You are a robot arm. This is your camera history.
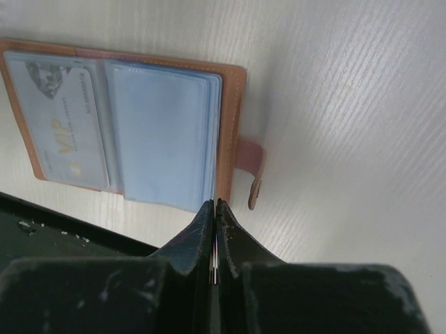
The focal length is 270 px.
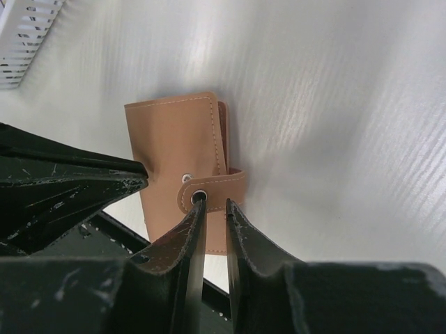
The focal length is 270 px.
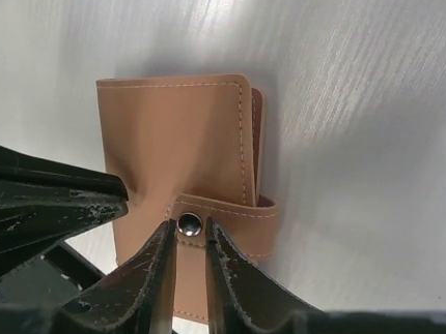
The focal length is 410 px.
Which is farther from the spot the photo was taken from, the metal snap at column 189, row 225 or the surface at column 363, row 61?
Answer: The metal snap at column 189, row 225.
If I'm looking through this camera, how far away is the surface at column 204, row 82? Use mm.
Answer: 145 mm.
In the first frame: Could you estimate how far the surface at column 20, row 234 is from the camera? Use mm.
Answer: 271 mm.
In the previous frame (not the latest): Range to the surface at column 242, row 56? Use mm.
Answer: 156 mm.
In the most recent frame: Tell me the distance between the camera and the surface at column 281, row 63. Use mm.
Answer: 147 mm.
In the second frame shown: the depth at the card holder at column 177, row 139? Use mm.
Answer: 169 mm.
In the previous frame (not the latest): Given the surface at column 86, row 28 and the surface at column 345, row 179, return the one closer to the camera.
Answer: The surface at column 345, row 179.
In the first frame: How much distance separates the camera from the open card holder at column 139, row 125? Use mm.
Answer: 172 mm.
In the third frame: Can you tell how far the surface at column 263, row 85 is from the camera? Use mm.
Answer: 152 mm.
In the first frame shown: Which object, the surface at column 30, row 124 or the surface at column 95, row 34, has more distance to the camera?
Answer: The surface at column 30, row 124.
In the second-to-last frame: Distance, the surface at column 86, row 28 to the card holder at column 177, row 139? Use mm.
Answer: 127 mm.
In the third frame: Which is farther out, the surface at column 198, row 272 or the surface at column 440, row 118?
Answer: The surface at column 198, row 272.
